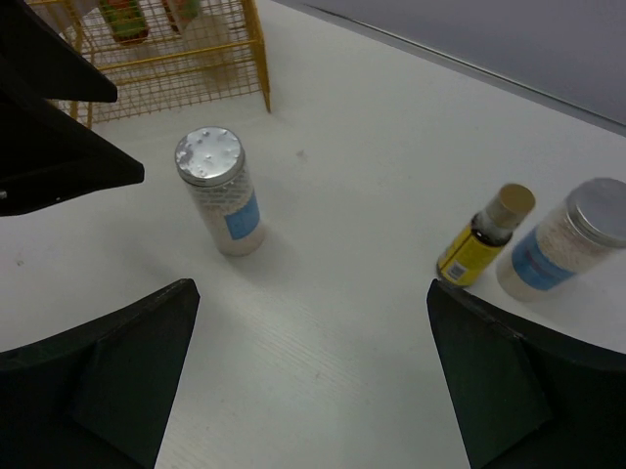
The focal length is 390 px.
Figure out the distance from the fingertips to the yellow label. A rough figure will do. 25 cm.
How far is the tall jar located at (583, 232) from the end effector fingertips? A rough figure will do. 25 cm.
